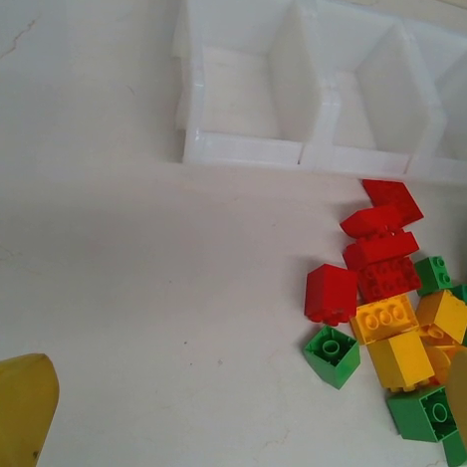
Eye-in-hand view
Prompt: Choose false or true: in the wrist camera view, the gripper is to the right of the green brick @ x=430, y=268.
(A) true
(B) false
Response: B

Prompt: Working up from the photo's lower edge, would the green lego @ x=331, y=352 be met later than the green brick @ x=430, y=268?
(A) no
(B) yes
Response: A

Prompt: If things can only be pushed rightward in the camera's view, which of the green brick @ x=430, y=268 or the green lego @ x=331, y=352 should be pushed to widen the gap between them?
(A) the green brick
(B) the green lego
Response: A

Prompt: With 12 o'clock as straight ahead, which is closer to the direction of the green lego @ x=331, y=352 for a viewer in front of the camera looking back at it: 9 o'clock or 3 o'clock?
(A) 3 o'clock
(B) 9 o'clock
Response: B

